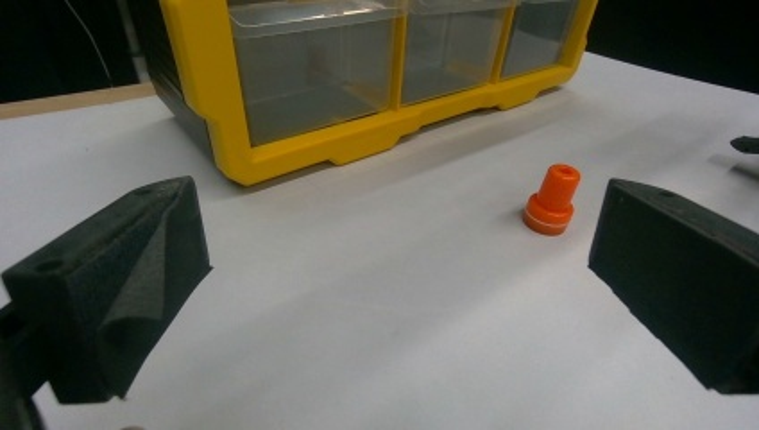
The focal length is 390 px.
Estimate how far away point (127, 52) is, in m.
1.299
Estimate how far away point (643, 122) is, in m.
0.372
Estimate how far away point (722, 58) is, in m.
0.691
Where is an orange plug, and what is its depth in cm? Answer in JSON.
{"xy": [554, 201], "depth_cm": 21.8}
